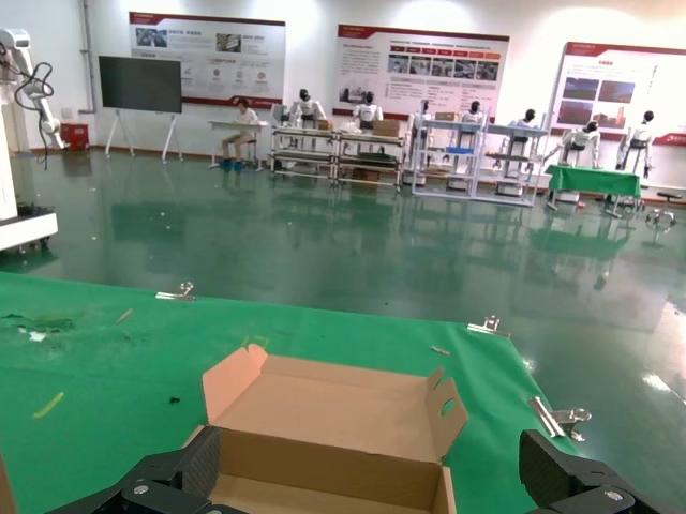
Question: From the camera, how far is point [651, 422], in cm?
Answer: 157.0 centimetres.

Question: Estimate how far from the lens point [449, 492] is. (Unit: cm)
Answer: 35.1 centimetres.

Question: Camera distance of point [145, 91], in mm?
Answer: 5265 millimetres.

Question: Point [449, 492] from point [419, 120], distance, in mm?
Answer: 5460 millimetres.

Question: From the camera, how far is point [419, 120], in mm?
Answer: 5366 millimetres.

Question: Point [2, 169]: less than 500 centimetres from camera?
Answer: Yes.

